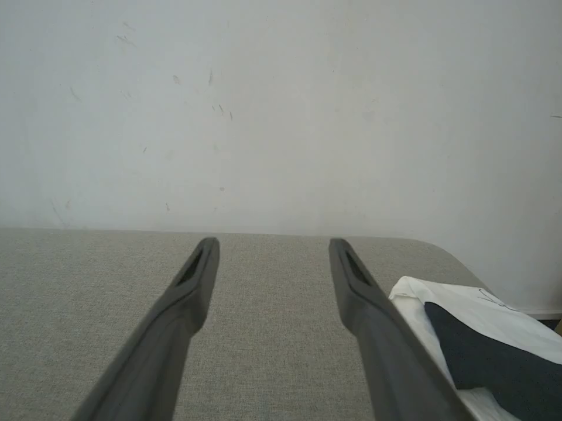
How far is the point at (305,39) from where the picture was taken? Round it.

Somewhere near 49 cm.

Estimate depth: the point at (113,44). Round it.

It's 49 cm away.

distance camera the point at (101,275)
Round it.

Its depth is about 37 cm.

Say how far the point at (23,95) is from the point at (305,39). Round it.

It's about 54 cm.

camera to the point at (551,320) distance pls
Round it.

Around 79 cm.

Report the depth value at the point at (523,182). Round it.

The depth is 62 cm.

